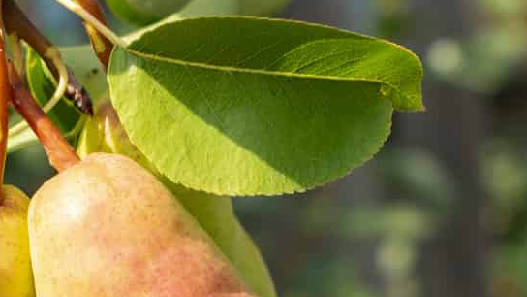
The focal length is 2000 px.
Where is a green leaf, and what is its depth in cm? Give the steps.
Position in the image: (259, 100)
Opposite edges: (114, 103), (419, 100)
Size in pixels = √((419 - 114)² + (103 - 100)²) = 305 px
Actual size ≈ 5.3 cm
Depth = focal length × actual size / size in pixels = 2000 × 5.3 / 305 = 34.8 cm
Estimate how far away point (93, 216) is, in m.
0.35
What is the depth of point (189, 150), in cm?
35.0
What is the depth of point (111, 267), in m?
0.35
